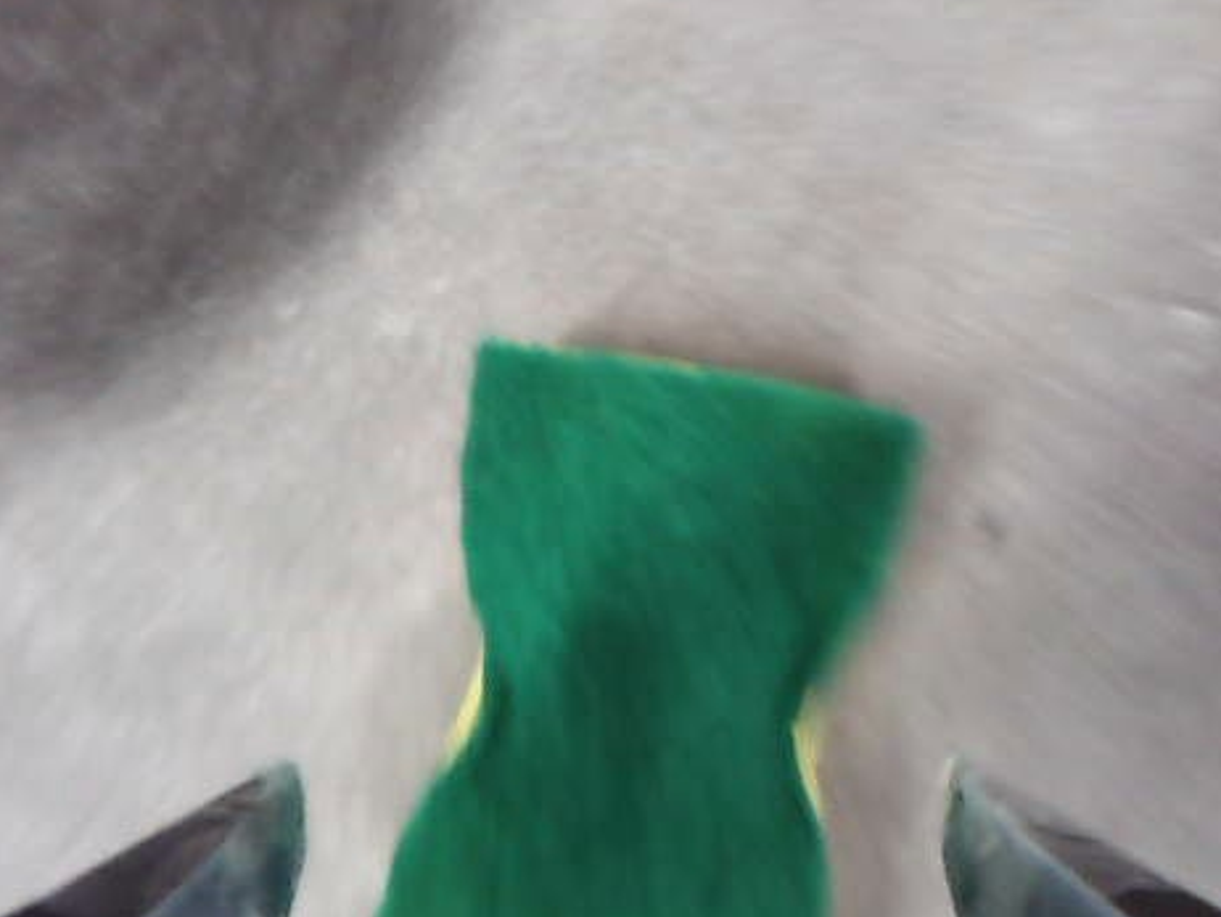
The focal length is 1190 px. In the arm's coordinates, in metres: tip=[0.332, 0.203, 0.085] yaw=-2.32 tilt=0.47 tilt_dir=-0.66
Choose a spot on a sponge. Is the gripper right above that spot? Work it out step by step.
Sponge: pixel (609, 883)
Where the gripper would land: (634, 767)
Error right in the picture ≈ -0.003 m
Error up in the picture ≈ -0.017 m
Picture right, in the arm's axes = (cos(yaw), sin(yaw)) = (cos(-2.32), sin(-2.32)) = (-0.681, -0.732)
Picture up, in the arm's axes = (-sin(yaw), cos(yaw)) = (0.732, -0.681)
Move = error right × picture right + error up × picture up = -0.003 × (-0.681, -0.732) + (-0.017) × (0.732, -0.681) = (-0.010, 0.014) m
New position = tip + move = (0.332, 0.203) + (-0.010, 0.014) = (0.322, 0.217) m
Length of the move = √((-0.010)² + 0.014²) = 0.017 m
Lined up (within 0.02 m)? 0.017 < 0.02, so yes
